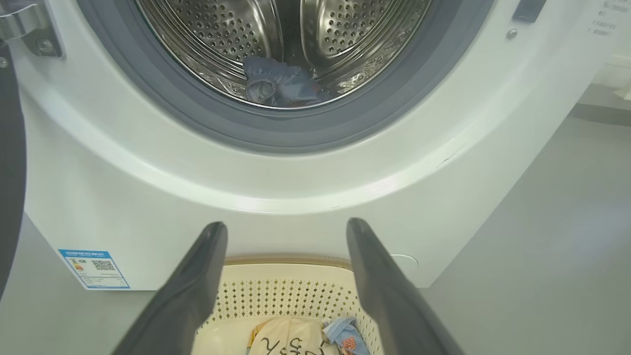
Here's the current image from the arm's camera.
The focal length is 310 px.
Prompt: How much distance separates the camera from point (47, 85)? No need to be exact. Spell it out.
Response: Twenty-six centimetres.

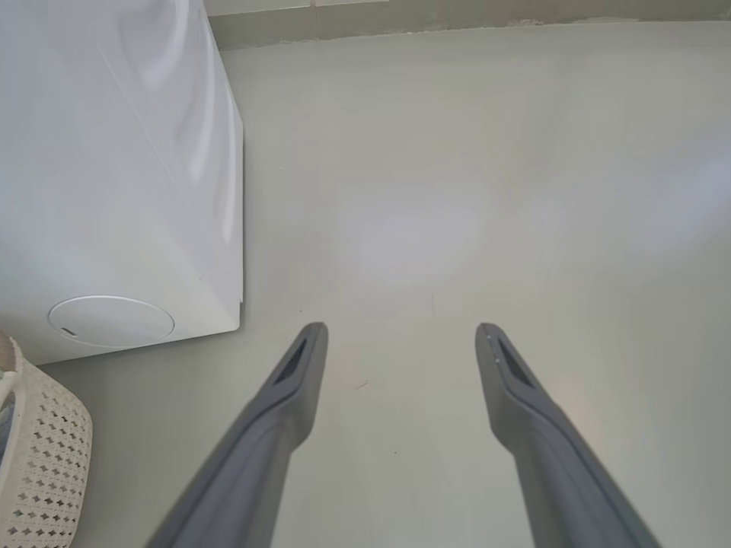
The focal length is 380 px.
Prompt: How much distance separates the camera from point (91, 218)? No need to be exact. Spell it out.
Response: Twenty-eight centimetres.

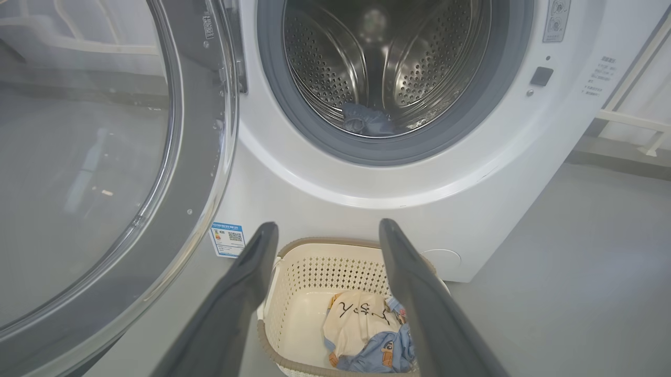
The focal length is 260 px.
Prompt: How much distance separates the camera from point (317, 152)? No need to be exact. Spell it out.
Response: Forty-three centimetres.

